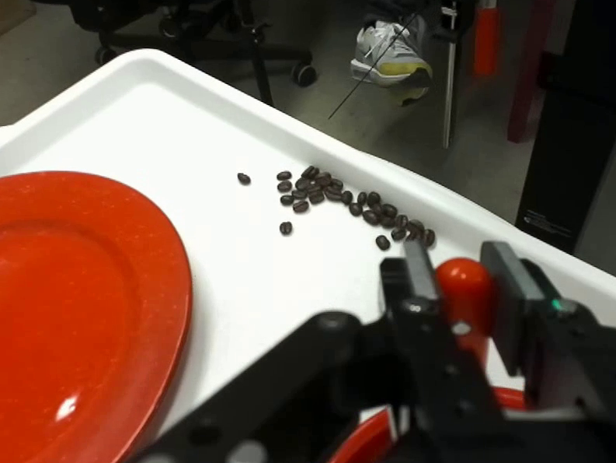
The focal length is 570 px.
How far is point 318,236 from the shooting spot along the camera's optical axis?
0.376 m

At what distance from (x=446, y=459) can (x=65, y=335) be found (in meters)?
0.315

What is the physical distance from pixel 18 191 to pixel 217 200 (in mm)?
134

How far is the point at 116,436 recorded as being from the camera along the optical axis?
288 mm

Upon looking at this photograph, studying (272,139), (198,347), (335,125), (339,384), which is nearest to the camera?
(339,384)

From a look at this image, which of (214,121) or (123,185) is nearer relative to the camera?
(123,185)

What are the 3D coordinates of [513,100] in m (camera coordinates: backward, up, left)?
(-1.558, 0.367, -0.579)

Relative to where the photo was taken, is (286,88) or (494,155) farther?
(286,88)

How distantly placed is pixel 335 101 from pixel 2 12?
114.9cm

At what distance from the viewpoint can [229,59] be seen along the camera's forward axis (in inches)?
64.81

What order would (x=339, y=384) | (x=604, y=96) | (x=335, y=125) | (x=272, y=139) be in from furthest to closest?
(x=335, y=125), (x=604, y=96), (x=272, y=139), (x=339, y=384)

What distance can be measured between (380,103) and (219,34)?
60.7 centimetres

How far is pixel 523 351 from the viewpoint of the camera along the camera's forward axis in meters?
0.136

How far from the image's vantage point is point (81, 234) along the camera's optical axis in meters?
0.389

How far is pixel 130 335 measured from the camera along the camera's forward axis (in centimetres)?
33.3

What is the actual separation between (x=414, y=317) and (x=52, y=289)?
30.6 centimetres

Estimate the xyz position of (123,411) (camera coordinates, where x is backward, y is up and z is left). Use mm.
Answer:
(-297, -90, 93)

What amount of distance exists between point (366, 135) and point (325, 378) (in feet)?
4.818

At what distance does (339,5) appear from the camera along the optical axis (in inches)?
75.89

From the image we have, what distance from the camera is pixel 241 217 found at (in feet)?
1.298

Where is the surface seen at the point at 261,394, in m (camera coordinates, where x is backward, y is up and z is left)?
(-0.101, -0.028, 0.008)

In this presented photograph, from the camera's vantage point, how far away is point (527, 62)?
1.361 m

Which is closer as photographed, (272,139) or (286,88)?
(272,139)
